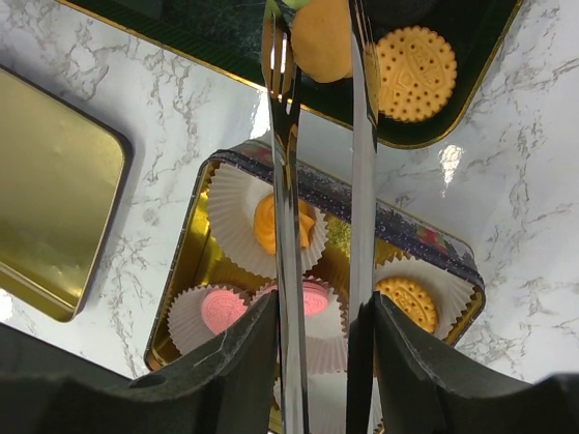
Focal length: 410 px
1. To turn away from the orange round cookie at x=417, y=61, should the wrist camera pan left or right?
left
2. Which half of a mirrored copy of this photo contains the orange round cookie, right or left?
left
